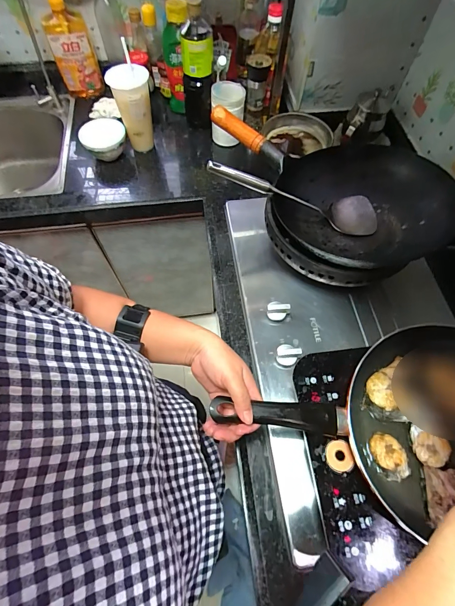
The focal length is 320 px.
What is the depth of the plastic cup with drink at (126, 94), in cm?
79.5
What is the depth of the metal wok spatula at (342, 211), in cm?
61.9
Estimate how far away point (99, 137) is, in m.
0.789
